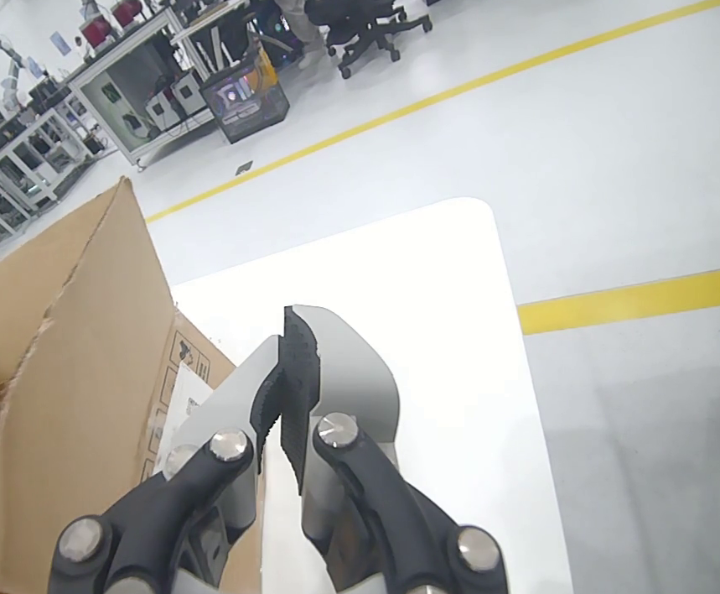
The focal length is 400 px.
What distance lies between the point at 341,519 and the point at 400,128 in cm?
208.5

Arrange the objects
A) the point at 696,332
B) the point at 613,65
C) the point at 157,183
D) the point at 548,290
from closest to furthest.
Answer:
the point at 696,332
the point at 548,290
the point at 613,65
the point at 157,183

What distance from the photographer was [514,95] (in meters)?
1.80

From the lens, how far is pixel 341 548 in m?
0.08

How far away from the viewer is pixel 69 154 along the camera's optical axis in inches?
153.92

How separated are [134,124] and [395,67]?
214.1 cm

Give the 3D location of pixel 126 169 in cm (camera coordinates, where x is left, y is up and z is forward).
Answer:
(215.9, 120.3, 351.6)

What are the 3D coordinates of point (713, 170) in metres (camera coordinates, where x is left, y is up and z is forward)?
(-0.959, 0.342, 1.212)

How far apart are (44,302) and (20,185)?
474.9 cm

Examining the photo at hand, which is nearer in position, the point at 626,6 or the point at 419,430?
the point at 419,430

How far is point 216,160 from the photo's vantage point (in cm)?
269.2

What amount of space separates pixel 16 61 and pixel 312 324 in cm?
570.1

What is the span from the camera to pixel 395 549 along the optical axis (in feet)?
0.21

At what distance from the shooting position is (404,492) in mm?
74

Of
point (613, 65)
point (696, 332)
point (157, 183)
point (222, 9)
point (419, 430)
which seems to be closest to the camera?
point (419, 430)

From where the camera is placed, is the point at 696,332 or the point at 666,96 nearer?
the point at 696,332

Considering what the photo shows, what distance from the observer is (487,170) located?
1563 millimetres

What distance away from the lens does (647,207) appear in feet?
3.97

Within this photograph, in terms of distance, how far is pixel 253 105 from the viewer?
100.88 inches

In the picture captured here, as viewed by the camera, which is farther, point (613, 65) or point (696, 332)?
point (613, 65)

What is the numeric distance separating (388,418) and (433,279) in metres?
0.37

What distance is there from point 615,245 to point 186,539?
4.306 feet

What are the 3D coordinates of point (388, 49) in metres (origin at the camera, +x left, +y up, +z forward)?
(-0.153, 1.437, 2.491)
